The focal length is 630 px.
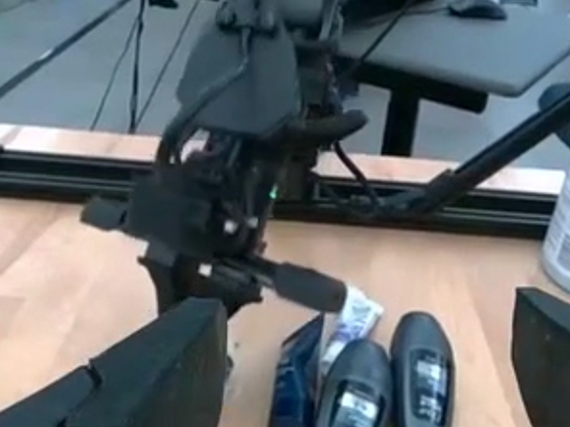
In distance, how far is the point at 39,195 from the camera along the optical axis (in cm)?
65.0

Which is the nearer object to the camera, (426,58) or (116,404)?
(116,404)

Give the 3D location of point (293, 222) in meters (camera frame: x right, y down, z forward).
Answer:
(0.010, 0.009, 0.645)

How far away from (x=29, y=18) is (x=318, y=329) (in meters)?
4.583

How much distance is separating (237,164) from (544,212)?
43.1cm

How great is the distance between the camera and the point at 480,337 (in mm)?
505

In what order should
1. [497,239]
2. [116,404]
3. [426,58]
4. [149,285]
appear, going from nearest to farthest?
[116,404] < [149,285] < [497,239] < [426,58]

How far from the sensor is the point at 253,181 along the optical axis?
378mm

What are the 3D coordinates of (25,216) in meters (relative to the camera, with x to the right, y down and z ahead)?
(-0.253, 0.003, 0.621)

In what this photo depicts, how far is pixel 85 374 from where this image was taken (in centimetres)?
7.4

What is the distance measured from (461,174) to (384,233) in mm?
98

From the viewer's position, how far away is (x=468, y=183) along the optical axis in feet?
2.047

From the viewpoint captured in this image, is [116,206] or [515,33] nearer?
[116,206]

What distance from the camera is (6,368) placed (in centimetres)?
45.0

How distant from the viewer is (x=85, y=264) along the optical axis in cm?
56.2

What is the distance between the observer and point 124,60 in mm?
3671

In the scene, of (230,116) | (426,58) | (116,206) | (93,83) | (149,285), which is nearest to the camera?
(230,116)

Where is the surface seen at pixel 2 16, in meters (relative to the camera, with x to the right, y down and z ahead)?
(-1.955, -1.373, 4.361)

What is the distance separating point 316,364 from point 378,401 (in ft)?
0.173

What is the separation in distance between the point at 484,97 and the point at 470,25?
1.028 feet

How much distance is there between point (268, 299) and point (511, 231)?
27.5 cm

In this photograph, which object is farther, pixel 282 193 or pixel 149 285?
pixel 282 193

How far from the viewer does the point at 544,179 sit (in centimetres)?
74.2
